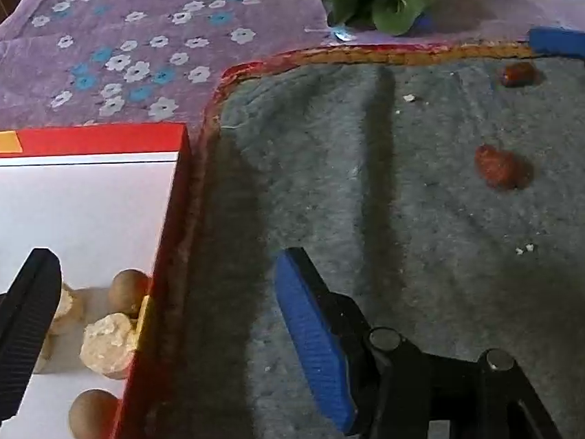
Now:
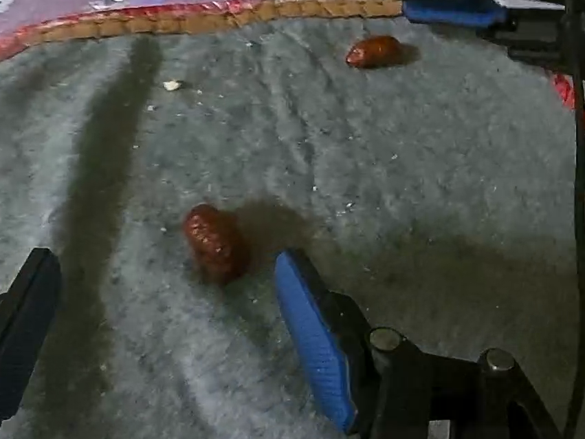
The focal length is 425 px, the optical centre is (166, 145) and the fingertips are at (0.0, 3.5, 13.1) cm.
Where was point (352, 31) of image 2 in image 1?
[511, 65]
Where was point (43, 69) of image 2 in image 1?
[317, 81]
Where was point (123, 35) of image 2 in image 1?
[367, 63]
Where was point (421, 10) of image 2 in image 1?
[551, 48]
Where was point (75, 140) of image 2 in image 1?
[360, 126]
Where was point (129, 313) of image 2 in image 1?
[413, 235]
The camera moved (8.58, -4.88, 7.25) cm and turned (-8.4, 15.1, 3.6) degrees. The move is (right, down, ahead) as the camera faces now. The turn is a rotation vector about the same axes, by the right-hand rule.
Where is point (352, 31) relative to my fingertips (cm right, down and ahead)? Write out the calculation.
Same point in image 1: (511, 65)
Lens distortion: too large to triangulate
Depth by eye ≈ 21.5 cm
Right of the camera ≈ 10.4 cm
Down from the camera ≈ -6.3 cm
Offset = (right, down, depth) − fingertips = (10.4, -6.3, 21.5) − (0.0, 3.5, 13.1) = (10.4, -9.8, 8.4) cm
Between the fingers? no
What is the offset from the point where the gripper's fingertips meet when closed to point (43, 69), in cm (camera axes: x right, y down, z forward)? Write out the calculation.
Same point in image 1: (317, 81)
Lens distortion: too large to triangulate
Depth by eye ≈ 20.6 cm
Right of the camera ≈ -6.2 cm
Down from the camera ≈ -3.8 cm
Offset = (right, down, depth) − fingertips = (-6.2, -3.8, 20.6) − (0.0, 3.5, 13.1) = (-6.2, -7.3, 7.5) cm
Between the fingers? no
